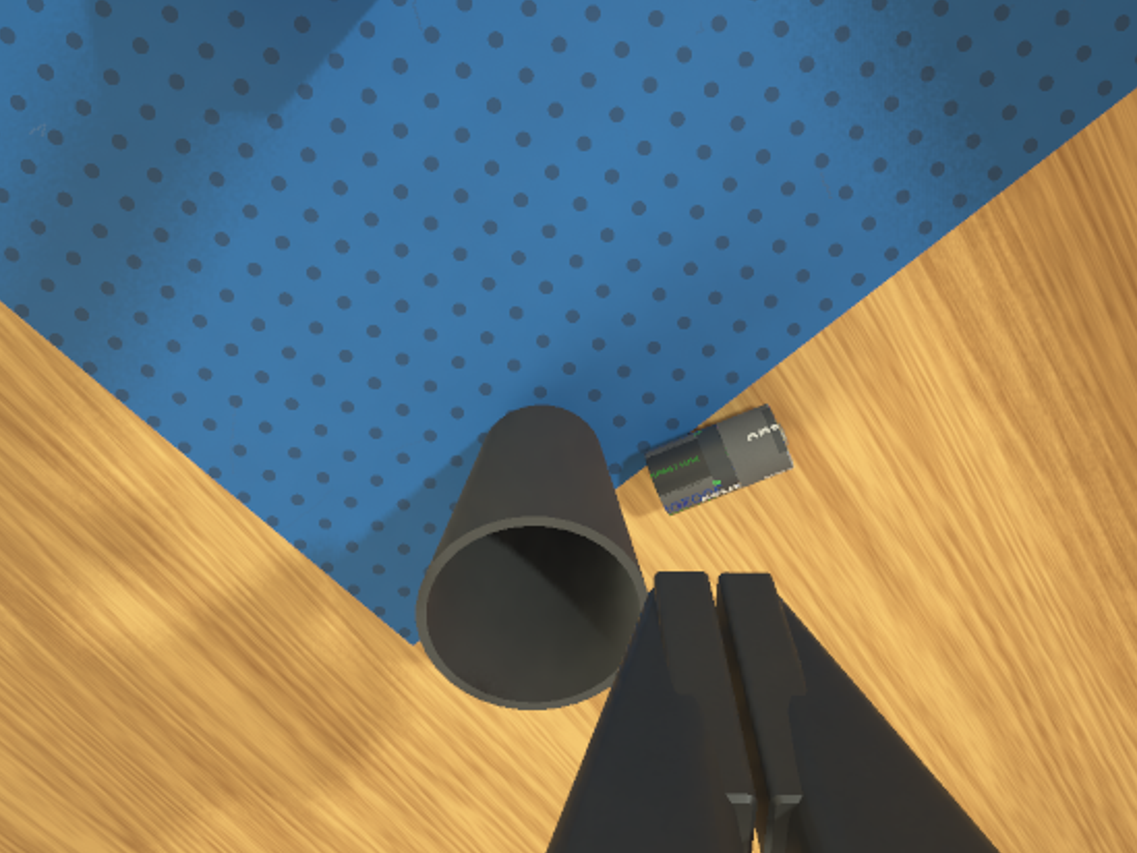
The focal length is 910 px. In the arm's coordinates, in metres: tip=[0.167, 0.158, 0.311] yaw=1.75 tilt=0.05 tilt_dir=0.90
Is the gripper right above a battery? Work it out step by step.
Battery: at (719, 460)
Going straight down, the gripper lands at: (618, 225)
Offset right in the image ≈ 0.038 m
Offset up in the image ≈ -0.080 m
Image right, in the arm's axes = (cos(yaw), sin(yaw)) = (cos(1.75), sin(1.75)) = (-0.178, 0.984)
Image up, in the arm's axes = (-sin(yaw), cos(yaw)) = (-0.984, -0.178)
Move = offset right · image right + offset up · image up = 0.038 · (-0.178, 0.984) + (-0.080) · (-0.984, -0.178) = (0.072, 0.052) m
Target = tip + move = (0.167, 0.158) + (0.072, 0.052) = (0.239, 0.210) m
Length of the move = √(0.072² + 0.052²) = 0.089 m
Lined up (within 0.02 m)? 0.089 ≥ 0.02, so no
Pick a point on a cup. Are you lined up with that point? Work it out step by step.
Cup: at (533, 582)
Going straight down, the gripper lands at: (618, 225)
Offset right in the image ≈ -0.028 m
Offset up in the image ≈ -0.118 m
Image right, in the arm's axes = (cos(yaw), sin(yaw)) = (cos(1.75), sin(1.75)) = (-0.178, 0.984)
Image up, in the arm's axes = (-sin(yaw), cos(yaw)) = (-0.984, -0.178)
Move = offset right · image right + offset up · image up = -0.028 · (-0.178, 0.984) + (-0.118) · (-0.984, -0.178) = (0.121, -0.007) m
Target = tip + move = (0.167, 0.158) + (0.121, -0.007) = (0.288, 0.151) m
Length of the move = √(0.121² + (-0.007)²) = 0.121 m
Lined up (within 0.02 m)? 0.121 ≥ 0.02, so no
